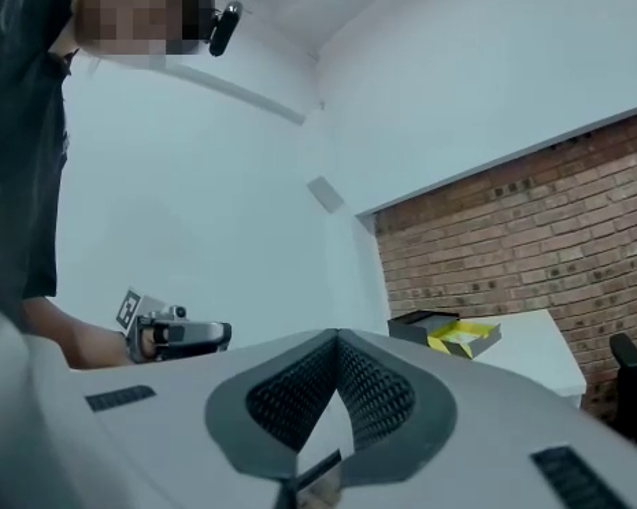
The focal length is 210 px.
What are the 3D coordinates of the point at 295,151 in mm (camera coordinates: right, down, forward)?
(-163, -668, 1243)

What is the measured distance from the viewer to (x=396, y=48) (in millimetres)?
883

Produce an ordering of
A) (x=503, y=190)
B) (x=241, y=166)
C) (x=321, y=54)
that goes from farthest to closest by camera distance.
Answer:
(x=321, y=54) → (x=241, y=166) → (x=503, y=190)

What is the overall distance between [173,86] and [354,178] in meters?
1.18

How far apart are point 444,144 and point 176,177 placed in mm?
1238

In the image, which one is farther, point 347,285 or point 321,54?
point 321,54

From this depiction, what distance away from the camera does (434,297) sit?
988mm

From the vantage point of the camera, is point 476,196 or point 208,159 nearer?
point 476,196

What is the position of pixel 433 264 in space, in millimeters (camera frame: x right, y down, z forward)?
(605, 65, 991)

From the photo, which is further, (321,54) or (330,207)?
(321,54)

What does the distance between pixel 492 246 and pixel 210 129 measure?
152.2 centimetres

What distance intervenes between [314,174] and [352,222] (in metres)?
0.36

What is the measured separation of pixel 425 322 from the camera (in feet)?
2.73

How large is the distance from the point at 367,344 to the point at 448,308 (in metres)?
1.08

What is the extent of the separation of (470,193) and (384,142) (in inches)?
21.58

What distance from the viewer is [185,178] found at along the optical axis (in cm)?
82.1

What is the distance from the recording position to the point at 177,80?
2.632ft

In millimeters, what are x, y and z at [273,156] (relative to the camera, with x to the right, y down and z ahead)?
(-278, -572, 1133)

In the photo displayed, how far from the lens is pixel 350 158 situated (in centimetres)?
121.3

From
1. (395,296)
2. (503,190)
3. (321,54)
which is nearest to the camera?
(503,190)

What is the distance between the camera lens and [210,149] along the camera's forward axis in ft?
2.97

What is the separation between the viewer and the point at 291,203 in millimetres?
1155

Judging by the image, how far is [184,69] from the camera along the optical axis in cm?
78.6
